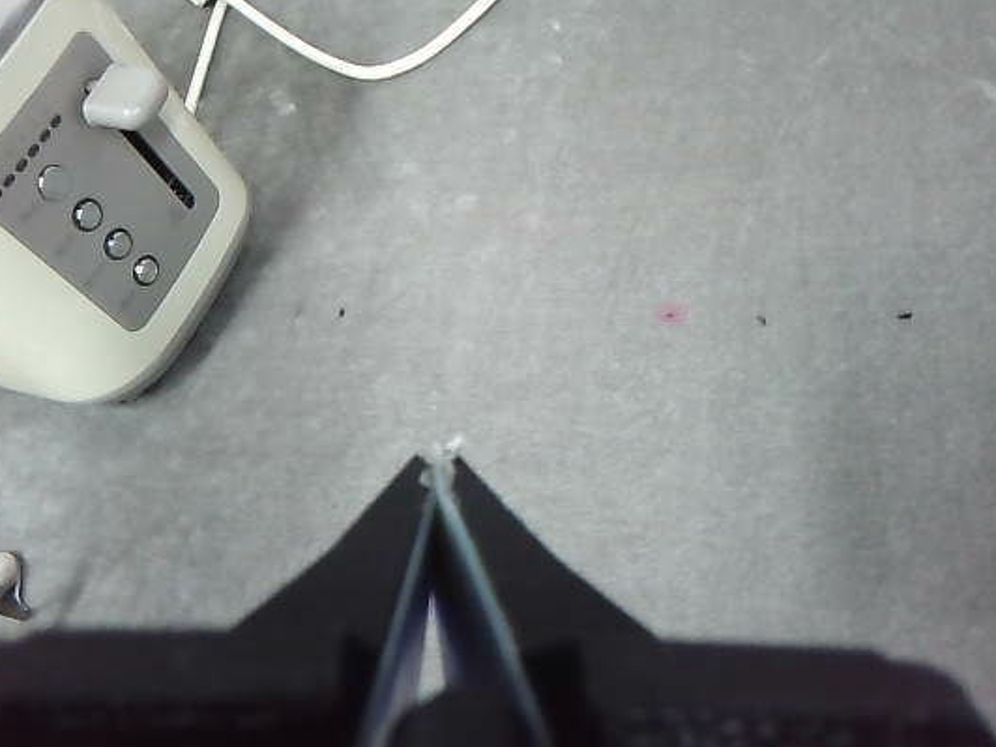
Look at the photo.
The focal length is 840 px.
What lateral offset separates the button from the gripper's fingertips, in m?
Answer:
About 0.155 m to the left, I think.
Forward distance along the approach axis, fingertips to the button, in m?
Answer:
Approximately 0.213 m.
